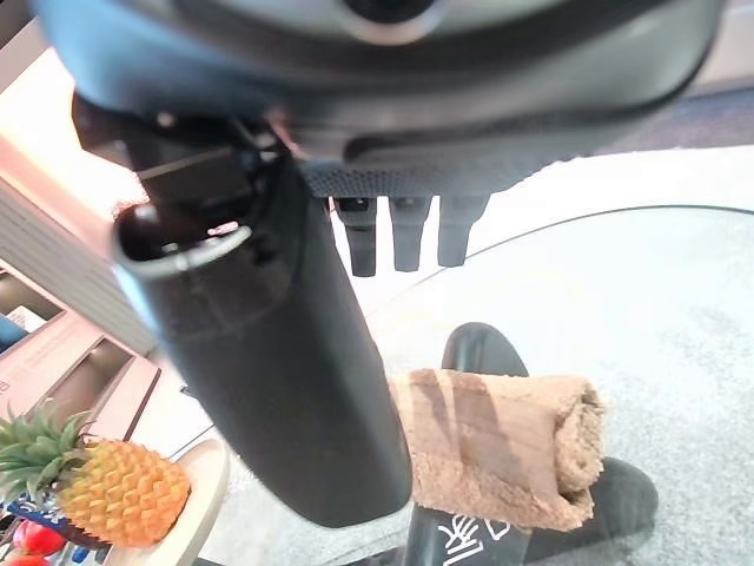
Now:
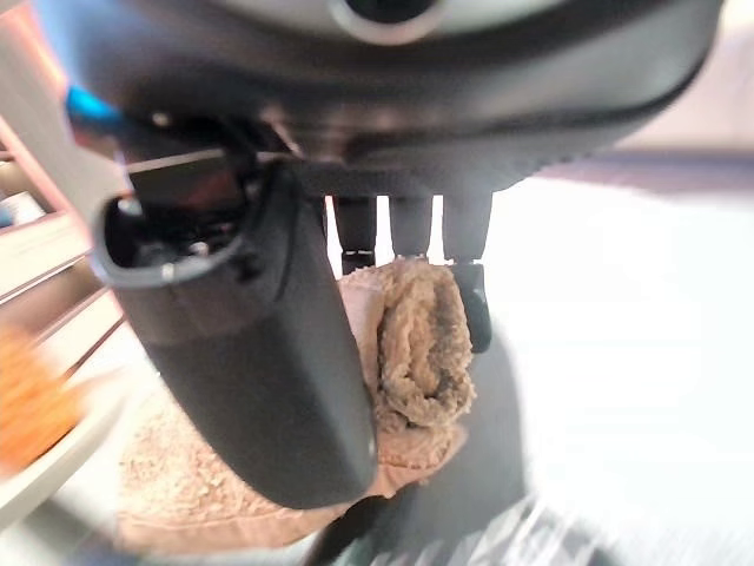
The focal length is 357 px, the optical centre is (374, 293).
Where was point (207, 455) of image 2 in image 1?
hidden
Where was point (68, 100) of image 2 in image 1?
on the gripper
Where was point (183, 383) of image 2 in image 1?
on the gripper
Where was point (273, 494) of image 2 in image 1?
on the gripper
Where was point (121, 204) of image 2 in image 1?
on the gripper
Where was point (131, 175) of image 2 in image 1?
on the gripper
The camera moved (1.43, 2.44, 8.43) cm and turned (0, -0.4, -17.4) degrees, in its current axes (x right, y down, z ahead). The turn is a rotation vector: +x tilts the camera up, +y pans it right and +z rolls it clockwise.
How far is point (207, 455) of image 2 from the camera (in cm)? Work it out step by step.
Same point in image 1: hidden, so can't triangulate
Depth by eye ≈ 14.3 cm
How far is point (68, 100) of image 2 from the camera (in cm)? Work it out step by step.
Same point in image 1: it moves with the camera, so can't triangulate
Depth by eye ≈ 4.9 cm
